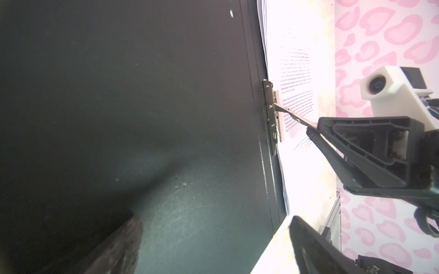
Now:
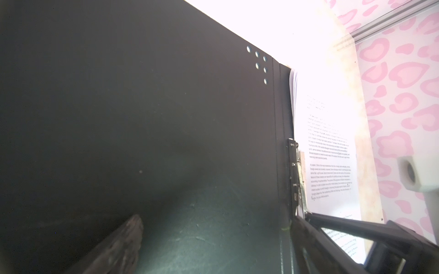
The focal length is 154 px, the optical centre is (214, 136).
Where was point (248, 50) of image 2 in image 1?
out of view
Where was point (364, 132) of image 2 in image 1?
[331, 80]
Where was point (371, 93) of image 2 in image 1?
[341, 42]
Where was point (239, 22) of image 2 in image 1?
out of view
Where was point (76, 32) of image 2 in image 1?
out of view
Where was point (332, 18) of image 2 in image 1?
out of view
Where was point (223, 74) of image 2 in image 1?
out of view
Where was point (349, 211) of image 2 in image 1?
[311, 147]
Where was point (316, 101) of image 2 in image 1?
[292, 36]
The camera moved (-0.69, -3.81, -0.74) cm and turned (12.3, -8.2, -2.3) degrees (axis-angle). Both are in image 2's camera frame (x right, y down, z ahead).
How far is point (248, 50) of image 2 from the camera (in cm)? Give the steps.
In image 1: out of view, so can't triangulate
Depth: about 18.3 cm
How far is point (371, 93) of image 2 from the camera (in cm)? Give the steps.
In image 1: (341, 42)
Lens distortion: small, but non-square pixels can throw off triangulation
Depth: about 54.1 cm
